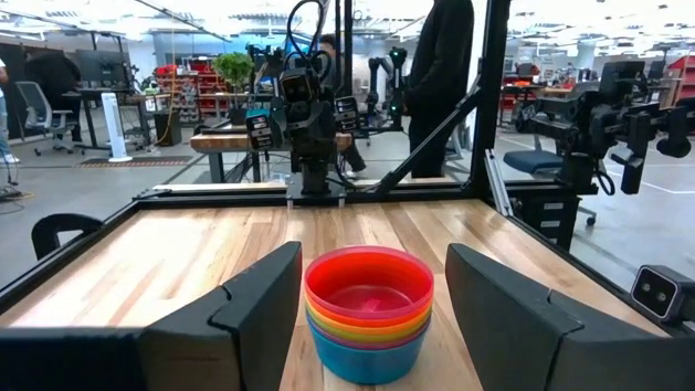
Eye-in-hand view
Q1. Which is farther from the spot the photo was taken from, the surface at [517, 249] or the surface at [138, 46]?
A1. surface at [138, 46]

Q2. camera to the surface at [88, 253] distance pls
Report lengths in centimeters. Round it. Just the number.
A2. 55

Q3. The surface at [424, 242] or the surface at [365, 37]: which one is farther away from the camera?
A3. surface at [365, 37]

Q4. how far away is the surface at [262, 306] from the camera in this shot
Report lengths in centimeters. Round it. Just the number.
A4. 7

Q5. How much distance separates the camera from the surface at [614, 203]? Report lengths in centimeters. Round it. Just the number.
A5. 332

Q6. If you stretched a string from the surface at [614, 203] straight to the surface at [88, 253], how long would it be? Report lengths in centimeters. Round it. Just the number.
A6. 402

